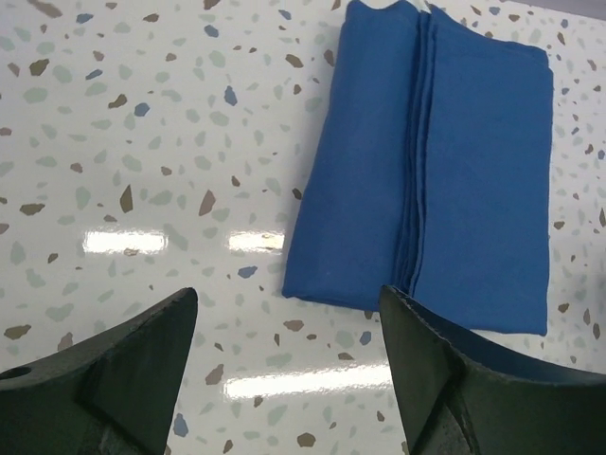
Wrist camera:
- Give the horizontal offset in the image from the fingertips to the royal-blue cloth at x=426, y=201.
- 11.5 centimetres right
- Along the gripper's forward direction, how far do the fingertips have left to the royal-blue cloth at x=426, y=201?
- 16.0 centimetres
